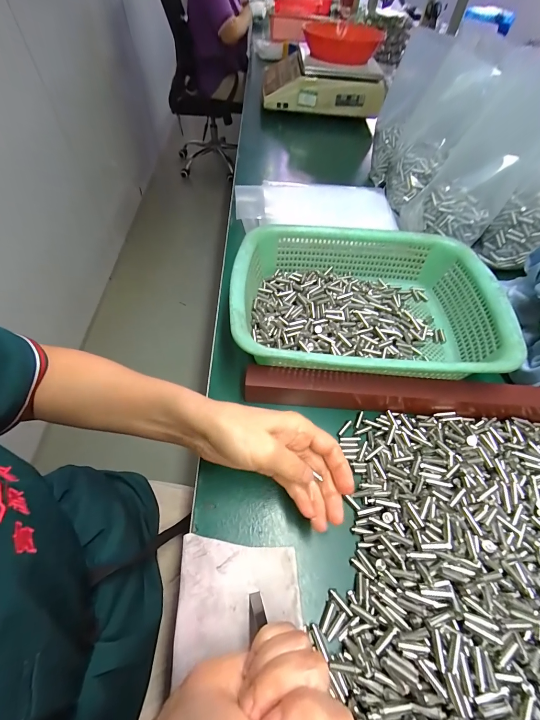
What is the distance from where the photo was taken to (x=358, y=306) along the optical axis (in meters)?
0.357

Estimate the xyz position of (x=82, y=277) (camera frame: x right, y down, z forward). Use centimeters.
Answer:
(-83.5, -36.8, 133.1)

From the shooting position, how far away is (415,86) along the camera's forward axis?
54.2cm

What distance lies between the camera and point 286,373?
30.8 cm

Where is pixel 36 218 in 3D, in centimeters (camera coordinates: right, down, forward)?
(-89.4, -54.4, 114.5)

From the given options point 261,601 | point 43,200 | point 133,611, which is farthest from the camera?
point 43,200

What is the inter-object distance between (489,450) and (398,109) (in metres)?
0.641

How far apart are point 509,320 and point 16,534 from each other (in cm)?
43.8

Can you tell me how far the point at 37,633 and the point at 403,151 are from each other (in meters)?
0.741

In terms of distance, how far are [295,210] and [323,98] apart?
1.503ft

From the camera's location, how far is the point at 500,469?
266mm

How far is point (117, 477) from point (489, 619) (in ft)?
1.417

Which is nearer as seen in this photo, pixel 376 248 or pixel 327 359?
pixel 327 359

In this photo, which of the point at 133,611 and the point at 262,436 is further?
the point at 133,611

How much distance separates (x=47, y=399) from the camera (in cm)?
28.6

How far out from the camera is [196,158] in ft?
6.759

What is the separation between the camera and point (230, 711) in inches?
5.90

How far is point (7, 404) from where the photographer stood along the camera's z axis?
0.235 m

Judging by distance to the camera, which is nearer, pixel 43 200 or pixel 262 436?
pixel 262 436

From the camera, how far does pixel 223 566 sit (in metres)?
0.237

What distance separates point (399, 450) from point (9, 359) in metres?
0.352

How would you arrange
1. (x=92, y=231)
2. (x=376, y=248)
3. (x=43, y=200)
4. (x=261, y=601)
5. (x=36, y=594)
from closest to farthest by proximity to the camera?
(x=36, y=594) < (x=261, y=601) < (x=376, y=248) < (x=43, y=200) < (x=92, y=231)

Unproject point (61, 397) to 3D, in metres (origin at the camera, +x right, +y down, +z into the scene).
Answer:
(-0.198, 0.035, 0.283)
